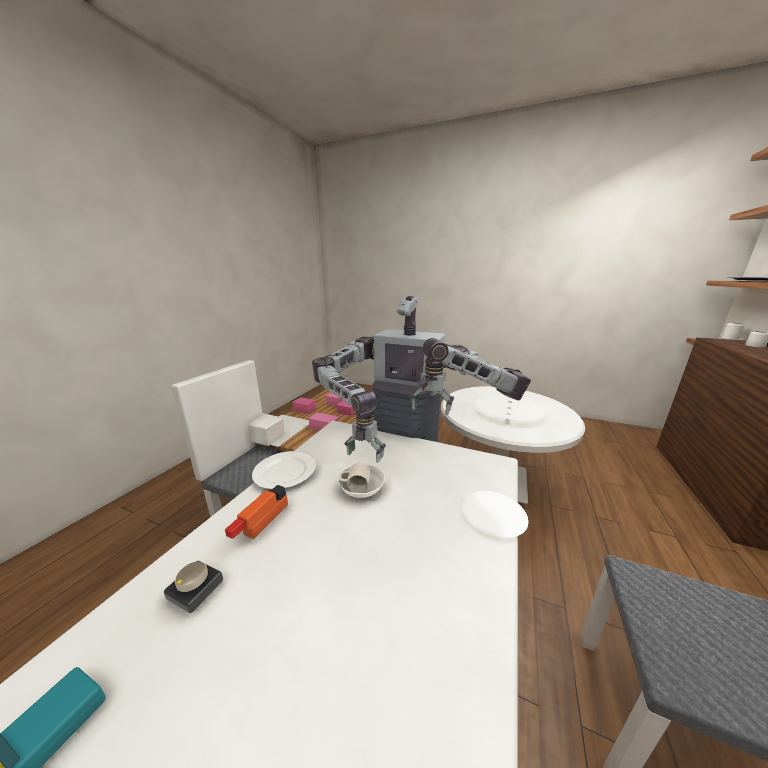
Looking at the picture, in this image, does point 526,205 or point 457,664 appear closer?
point 457,664

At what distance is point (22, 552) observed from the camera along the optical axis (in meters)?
1.76

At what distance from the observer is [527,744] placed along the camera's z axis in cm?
104.6

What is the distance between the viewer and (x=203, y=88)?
235.3 centimetres

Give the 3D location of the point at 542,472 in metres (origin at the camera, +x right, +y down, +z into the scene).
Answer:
(1.314, 0.734, 2.474)

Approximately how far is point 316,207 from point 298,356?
191.2 centimetres

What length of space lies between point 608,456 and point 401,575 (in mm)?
2708

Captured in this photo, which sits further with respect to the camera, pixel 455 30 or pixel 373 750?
pixel 455 30

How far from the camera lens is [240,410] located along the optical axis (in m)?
1.76

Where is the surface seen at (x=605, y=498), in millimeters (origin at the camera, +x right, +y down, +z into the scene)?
(1624, 840, 2189)

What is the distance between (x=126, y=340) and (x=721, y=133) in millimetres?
4804

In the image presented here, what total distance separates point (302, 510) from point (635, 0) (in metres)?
3.20

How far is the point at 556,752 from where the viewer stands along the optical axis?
102.9cm

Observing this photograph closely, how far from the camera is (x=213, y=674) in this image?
0.63 m

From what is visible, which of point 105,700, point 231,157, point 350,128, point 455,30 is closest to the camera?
point 105,700

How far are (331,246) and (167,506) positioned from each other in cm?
335.5

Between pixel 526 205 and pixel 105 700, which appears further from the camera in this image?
pixel 526 205

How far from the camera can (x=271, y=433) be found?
6.018 feet

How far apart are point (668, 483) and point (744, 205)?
2.35m

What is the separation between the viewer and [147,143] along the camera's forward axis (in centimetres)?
206.4

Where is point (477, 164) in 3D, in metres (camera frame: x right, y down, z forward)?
(0.954, -2.240, 3.045)

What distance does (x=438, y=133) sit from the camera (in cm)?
308.9

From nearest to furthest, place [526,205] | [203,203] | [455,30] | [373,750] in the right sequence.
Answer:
1. [373,750]
2. [455,30]
3. [203,203]
4. [526,205]
